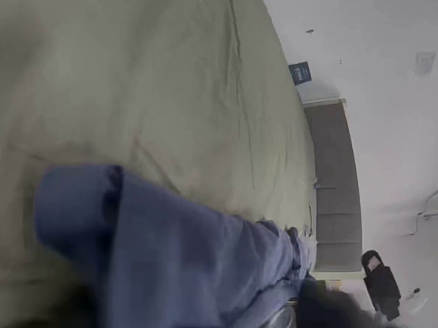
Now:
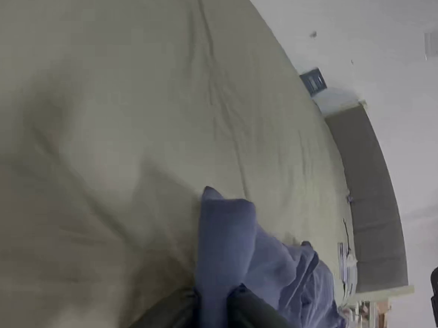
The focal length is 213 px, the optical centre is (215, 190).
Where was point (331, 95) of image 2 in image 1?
[314, 88]
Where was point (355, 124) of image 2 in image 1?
[331, 118]
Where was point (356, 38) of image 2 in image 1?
[350, 42]
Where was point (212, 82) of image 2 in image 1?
[238, 81]
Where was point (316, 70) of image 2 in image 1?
[305, 63]
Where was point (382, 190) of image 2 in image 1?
[347, 183]
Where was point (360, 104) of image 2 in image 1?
[340, 101]
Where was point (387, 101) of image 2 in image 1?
[366, 103]
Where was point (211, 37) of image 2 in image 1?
[238, 34]
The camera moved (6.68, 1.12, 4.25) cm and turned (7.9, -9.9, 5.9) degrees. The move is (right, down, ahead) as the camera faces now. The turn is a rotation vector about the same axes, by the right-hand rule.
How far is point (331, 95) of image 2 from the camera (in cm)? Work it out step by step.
In image 1: (314, 88)
Lens distortion: too large to triangulate
Estimated depth ≈ 120.3 cm
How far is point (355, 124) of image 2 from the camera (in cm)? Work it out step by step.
In image 1: (331, 118)
Lens distortion: too large to triangulate
Estimated depth ≈ 113.4 cm
